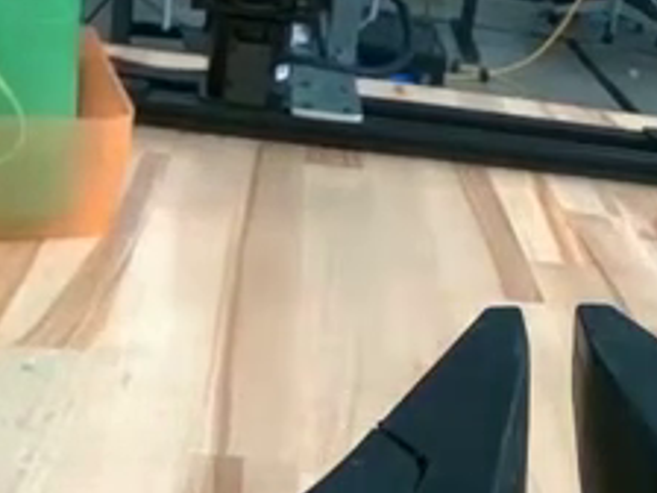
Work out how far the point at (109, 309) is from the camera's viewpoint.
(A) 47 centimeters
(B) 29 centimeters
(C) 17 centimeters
(A) 47 centimeters
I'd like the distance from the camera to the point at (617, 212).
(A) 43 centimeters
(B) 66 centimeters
(B) 66 centimeters
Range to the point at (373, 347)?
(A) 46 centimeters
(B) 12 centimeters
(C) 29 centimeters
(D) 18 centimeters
(A) 46 centimeters
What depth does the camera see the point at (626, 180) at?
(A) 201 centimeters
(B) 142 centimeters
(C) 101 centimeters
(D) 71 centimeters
(D) 71 centimeters
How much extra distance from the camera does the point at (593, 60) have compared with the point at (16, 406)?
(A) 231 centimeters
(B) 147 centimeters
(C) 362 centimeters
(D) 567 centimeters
(C) 362 centimeters
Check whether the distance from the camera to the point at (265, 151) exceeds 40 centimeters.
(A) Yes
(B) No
(A) Yes
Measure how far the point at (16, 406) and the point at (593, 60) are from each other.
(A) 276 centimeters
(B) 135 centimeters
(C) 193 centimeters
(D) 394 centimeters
(D) 394 centimeters
